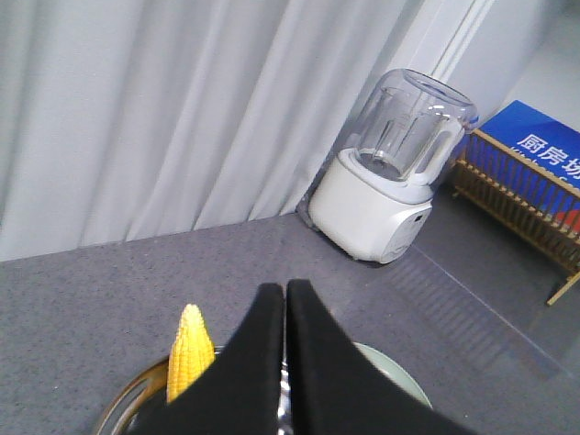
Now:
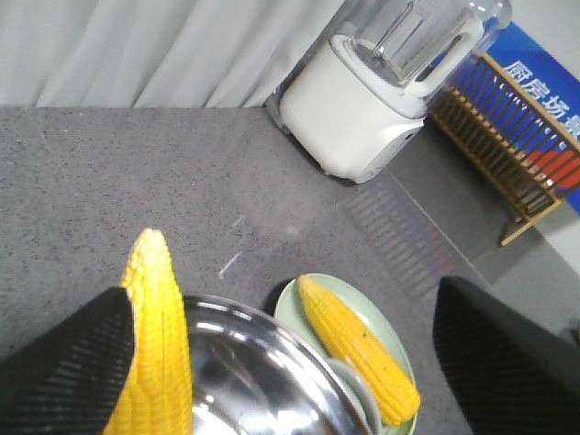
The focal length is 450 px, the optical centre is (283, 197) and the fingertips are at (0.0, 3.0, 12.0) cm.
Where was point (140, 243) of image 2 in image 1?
[184, 313]
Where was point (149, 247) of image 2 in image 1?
[189, 314]
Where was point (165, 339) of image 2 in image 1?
[202, 366]
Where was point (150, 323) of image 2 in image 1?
[192, 357]
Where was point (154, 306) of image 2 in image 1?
[194, 348]
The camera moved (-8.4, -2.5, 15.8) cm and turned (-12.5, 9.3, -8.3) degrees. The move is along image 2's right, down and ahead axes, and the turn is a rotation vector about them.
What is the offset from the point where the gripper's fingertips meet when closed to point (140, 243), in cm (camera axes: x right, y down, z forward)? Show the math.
Match in image 1: (184, 313)
Lens distortion: small
Without the rotation = (184, 313) rotated by (12.5, -9.3, 8.3) degrees = (99, 195)
Shift in y = 195 - 243 = -48 px
Pixels from centre = 195 - 197 = -2 px
Depth = (focal length * move down - pixels from centre * move ahead) / shift = (450 * (-2.5) - (-2) * 15.8) / (-48) = (-1125 - (-31.6)) / (-48) = -1093.4 / (-48) = 22.8 cm
Right of the camera = (x - centre x) * depth / focal length = (140 - 283) * 22.8 / 450 = -7.2 cm
Down from the camera = (y - centre y) * depth / focal length = (243 - 197) * 22.8 / 450 = 2.3 cm
Offset = (right, down, depth) - fingertips = (-7.2, 2.3, 22.8) - (0.0, 3.0, 12.0) = (-7.2, -0.7, 10.8) cm
Is that point where the fingertips would close? no
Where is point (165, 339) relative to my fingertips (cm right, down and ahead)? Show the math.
Match in image 1: (202, 366)
Lens distortion: small
Without the rotation = (202, 366) rotated by (12.5, -9.3, 8.3) degrees = (113, 248)
Shift in y = 248 - 339 = -91 px
Pixels from centre = 248 - 197 = 51 px
Depth = (focal length * move down - pixels from centre * move ahead) / shift = (450 * (-2.5) - 51 * 15.8) / (-91) = (-1125 - 805.8) / (-91) = -1930.8 / (-91) = 21.2 cm
Right of the camera = (x - centre x) * depth / focal length = (165 - 283) * 21.2 / 450 = -5.6 cm
Down from the camera = (y - centre y) * depth / focal length = (339 - 197) * 21.2 / 450 = 6.7 cm
Offset = (right, down, depth) - fingertips = (-5.6, 6.7, 21.2) - (0.0, 3.0, 12.0) = (-5.6, 3.7, 9.2) cm
Is that point where the fingertips would close? no
